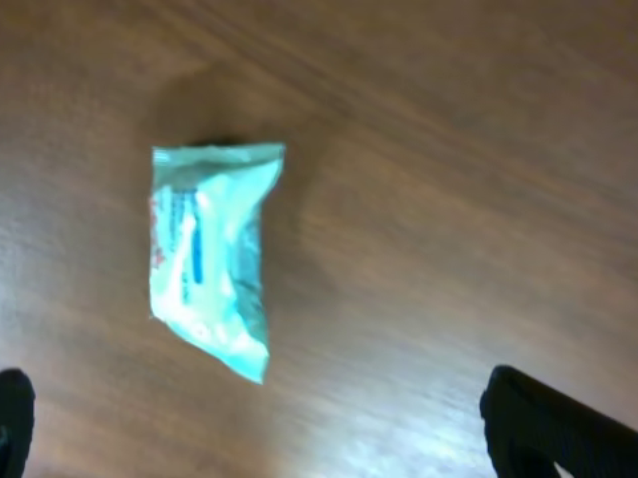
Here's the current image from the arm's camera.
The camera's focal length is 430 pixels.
1. Shift the hand to face the small teal-white packet at pixel [214, 179]: how much over and up or down? [metres]
I'd say 0.027 m left and 0.007 m up.
2. How far ahead of the fingertips is the small teal-white packet at pixel [214, 179], measured along the gripper's pointing direction? [metres]
0.127 m more.
